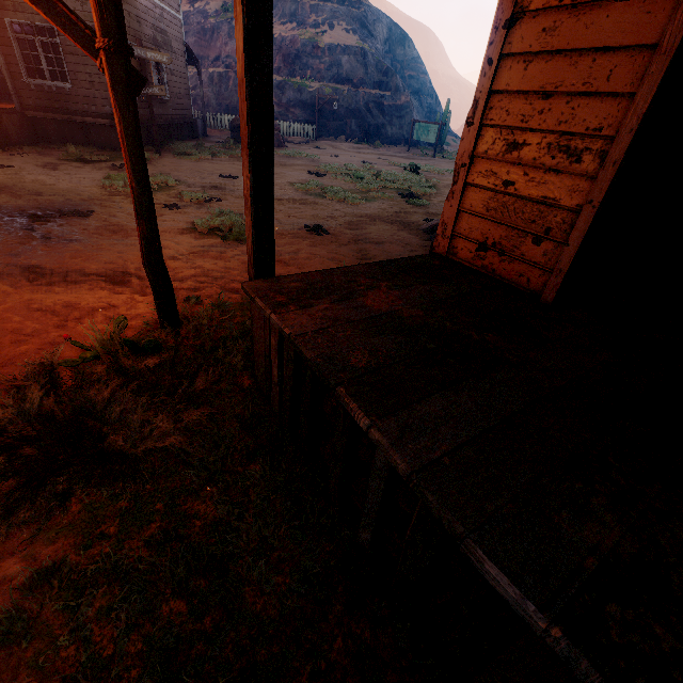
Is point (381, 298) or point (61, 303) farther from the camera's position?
point (61, 303)

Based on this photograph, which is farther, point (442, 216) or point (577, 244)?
point (442, 216)

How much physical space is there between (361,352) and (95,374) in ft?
6.66

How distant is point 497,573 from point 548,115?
2738mm

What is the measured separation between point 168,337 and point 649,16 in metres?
4.07

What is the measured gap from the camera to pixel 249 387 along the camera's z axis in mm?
2930

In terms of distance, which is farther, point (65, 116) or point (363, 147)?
point (363, 147)

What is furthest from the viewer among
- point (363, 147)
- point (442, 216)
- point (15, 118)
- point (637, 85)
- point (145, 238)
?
point (363, 147)

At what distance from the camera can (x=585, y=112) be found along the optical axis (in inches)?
84.3

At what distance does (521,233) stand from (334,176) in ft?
37.9

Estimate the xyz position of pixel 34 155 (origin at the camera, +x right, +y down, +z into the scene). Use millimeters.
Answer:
(-9406, -5709, 10469)

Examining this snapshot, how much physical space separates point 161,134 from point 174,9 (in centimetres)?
593

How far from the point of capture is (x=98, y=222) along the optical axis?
613 centimetres

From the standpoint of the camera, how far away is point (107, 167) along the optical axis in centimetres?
1012

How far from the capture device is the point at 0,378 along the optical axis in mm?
2184

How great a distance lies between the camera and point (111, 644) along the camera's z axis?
59.0 inches

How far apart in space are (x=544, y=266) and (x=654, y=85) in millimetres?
1094

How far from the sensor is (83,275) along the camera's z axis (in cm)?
437

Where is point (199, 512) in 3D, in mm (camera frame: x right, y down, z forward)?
(-842, 1012, 2018)

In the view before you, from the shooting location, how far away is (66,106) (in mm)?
11461

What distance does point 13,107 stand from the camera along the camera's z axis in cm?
1278

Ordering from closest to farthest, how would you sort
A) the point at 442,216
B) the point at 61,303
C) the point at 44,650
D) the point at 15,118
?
the point at 44,650 → the point at 442,216 → the point at 61,303 → the point at 15,118

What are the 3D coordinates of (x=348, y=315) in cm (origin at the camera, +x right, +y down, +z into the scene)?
(4, -16, 209)
